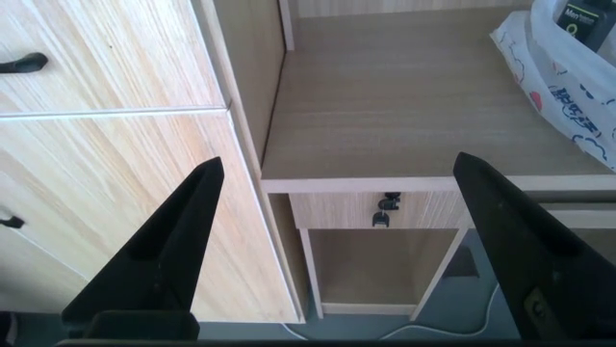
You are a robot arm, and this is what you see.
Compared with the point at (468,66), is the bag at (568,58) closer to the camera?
Yes.
